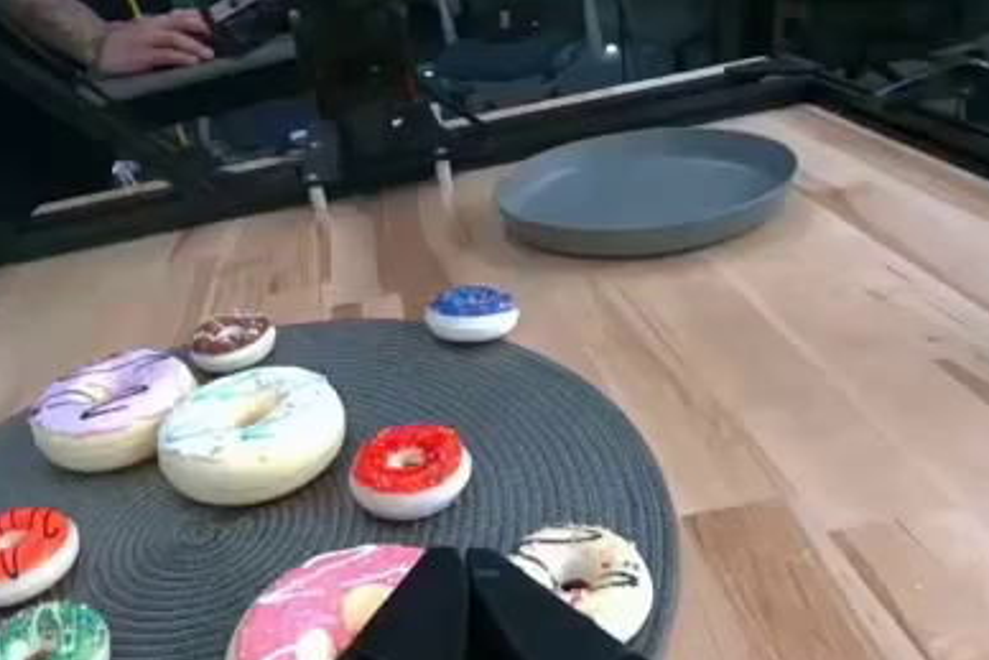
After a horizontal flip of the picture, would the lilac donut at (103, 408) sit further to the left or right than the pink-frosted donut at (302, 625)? Right.
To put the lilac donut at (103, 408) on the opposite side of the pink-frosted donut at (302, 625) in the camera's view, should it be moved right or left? Right.
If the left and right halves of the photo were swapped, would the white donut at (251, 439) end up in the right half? Yes.
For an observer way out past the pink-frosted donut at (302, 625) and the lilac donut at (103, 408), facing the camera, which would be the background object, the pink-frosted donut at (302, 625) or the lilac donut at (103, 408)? The pink-frosted donut.
